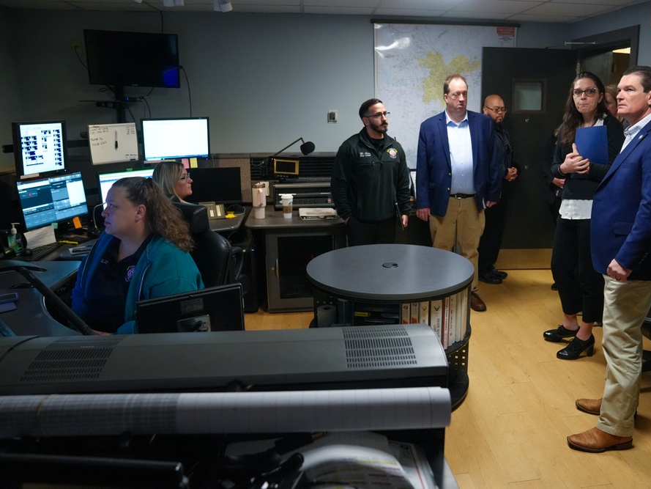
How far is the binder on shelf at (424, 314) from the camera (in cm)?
249.2
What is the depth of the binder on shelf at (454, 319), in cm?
261.3
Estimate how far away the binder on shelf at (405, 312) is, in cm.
244.1
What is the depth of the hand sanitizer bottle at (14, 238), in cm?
299.0
